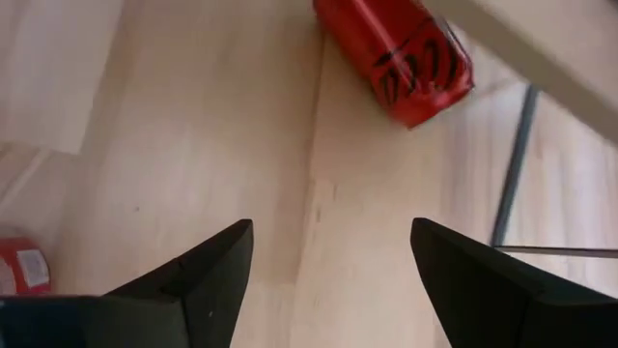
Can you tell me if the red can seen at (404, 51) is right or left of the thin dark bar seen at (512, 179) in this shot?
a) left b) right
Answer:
a) left
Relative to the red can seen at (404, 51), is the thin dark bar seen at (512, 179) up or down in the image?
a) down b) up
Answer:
a) down
